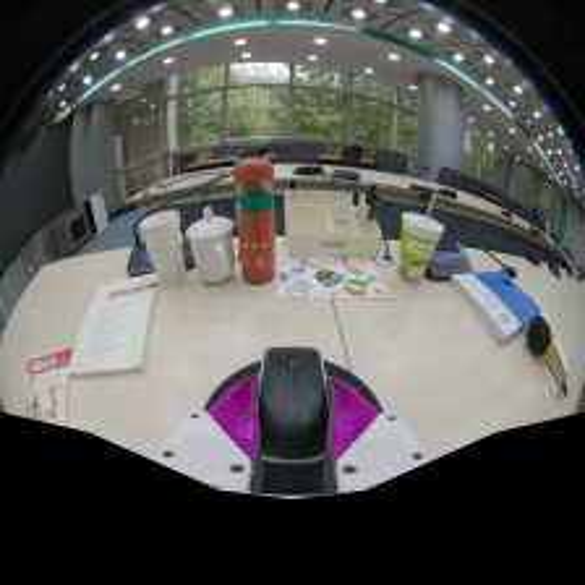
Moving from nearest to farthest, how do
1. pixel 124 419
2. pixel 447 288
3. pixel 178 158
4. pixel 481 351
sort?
pixel 124 419
pixel 481 351
pixel 447 288
pixel 178 158

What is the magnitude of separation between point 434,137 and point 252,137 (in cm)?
360.9

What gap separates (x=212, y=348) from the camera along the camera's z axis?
304 millimetres

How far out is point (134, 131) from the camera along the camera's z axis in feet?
10.04

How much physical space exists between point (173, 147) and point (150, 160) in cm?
60.3

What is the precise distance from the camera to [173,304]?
0.38m

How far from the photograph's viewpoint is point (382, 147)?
13.983 feet

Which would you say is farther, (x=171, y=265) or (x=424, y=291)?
(x=424, y=291)

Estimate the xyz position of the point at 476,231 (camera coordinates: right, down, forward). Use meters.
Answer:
(2.215, -0.732, 1.993)

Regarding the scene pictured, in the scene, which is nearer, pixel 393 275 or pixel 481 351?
pixel 481 351

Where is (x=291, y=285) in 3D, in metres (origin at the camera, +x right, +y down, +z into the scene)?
(-0.003, -0.011, 0.425)

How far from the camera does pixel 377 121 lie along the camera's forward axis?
151.49 inches

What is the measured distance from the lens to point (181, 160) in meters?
3.51

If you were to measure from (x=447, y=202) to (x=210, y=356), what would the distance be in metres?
1.98

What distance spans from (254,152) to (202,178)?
3.613 ft

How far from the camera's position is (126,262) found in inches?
19.84

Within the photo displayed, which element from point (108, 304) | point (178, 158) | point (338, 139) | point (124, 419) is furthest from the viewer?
point (338, 139)

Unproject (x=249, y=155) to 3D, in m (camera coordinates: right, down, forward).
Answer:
(-0.507, -1.589, 2.290)

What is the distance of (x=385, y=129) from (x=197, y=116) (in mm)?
4211

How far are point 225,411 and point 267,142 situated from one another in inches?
202.37

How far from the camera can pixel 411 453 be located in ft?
0.21

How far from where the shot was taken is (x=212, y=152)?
131.78 inches

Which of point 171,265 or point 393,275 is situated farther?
point 393,275
